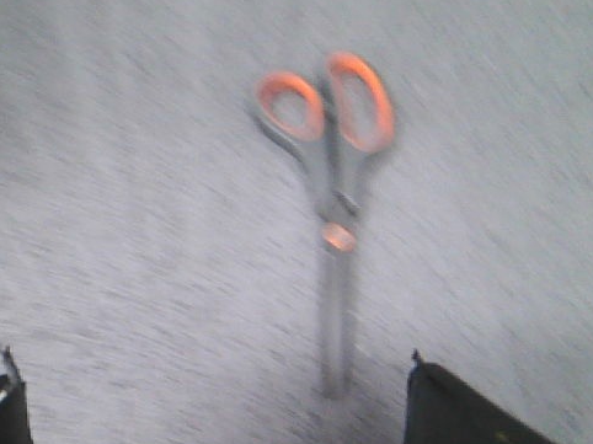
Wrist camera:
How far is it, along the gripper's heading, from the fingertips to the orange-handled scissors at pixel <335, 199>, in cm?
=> Approx. 19.5cm.
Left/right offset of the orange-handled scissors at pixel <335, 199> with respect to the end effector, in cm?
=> It's 6.1cm right.
